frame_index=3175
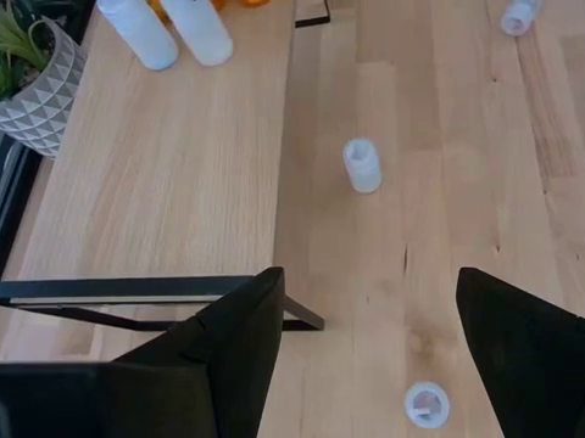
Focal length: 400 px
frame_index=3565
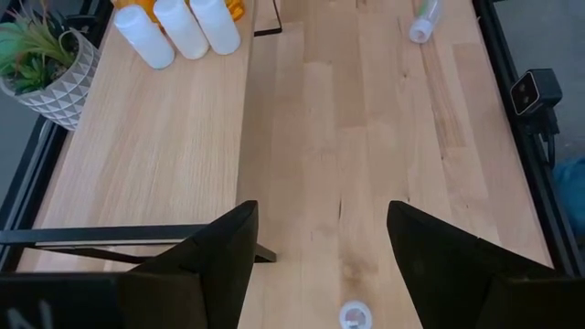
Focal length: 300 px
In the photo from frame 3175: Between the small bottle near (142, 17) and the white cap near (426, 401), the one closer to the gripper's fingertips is the white cap.
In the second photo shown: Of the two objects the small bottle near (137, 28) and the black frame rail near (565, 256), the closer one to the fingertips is the small bottle.
